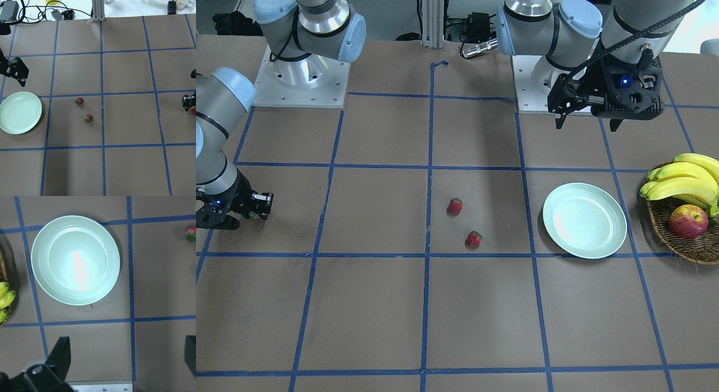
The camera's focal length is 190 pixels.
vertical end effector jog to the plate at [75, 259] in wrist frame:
Up 2.2in.
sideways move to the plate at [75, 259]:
Left 4.1in.
